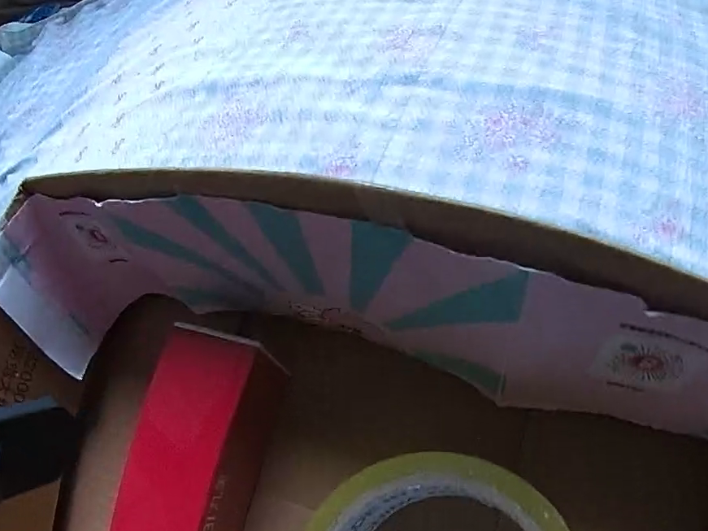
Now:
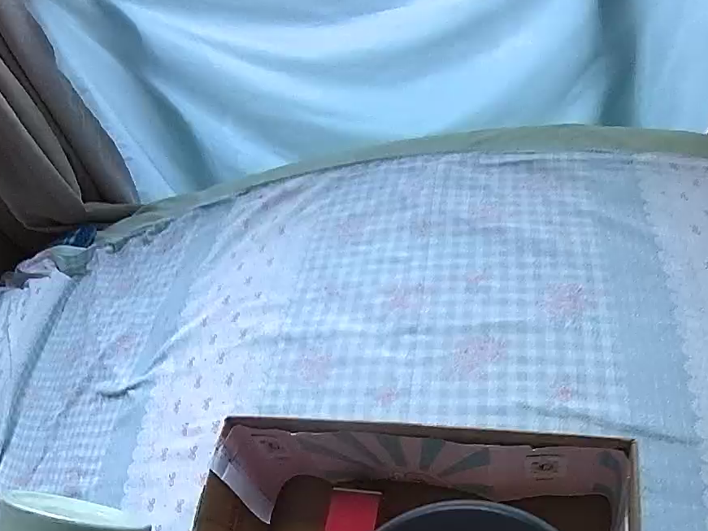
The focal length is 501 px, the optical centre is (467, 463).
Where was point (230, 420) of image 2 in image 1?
[26, 186]
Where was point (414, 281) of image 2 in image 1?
[430, 23]
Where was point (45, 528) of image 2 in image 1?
moved
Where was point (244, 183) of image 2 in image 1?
out of view
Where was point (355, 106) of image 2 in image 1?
out of view
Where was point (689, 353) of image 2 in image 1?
out of view
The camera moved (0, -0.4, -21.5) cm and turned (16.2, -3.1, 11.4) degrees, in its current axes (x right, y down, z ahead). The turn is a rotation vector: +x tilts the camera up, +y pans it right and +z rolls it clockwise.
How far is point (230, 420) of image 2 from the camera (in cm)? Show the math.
Match in image 1: (26, 186)
Lens distortion: too large to triangulate
Depth ≈ 36.6 cm
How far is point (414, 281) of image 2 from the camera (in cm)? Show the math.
Match in image 1: (430, 23)
Lens distortion: too large to triangulate
Depth ≈ 51.2 cm
